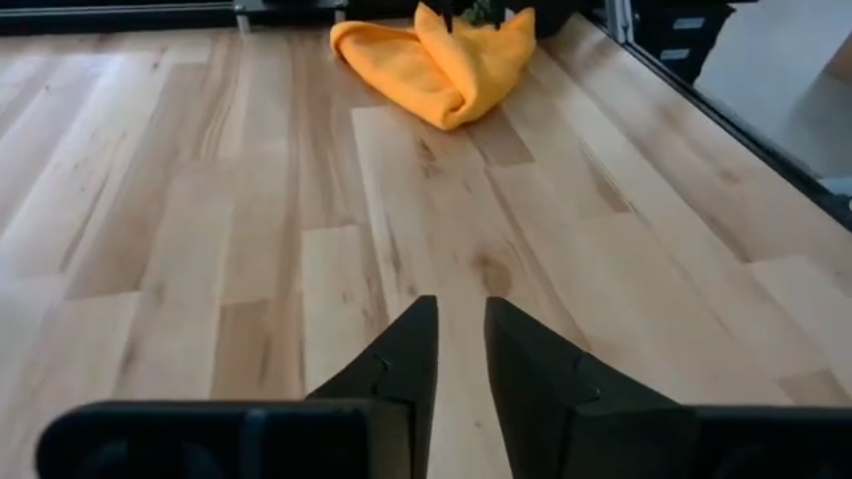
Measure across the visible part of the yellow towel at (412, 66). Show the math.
Real size ~ 16.0 cm
Edges: (351, 64), (521, 70)
Size in the image = sqrt((521 - 351)**2 + (70 - 64)**2) = 170 px
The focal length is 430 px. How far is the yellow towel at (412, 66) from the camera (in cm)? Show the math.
Depth = focal length * real size / size in the image = 430 * 16.0 / 170 = 40.5 cm
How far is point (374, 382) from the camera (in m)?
0.063
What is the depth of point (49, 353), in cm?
20.8
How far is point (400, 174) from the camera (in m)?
0.313
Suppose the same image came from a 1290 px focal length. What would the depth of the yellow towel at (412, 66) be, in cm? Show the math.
Depth = focal length * real size / size in the image = 1290 * 16.0 / 170 = 121.4 cm
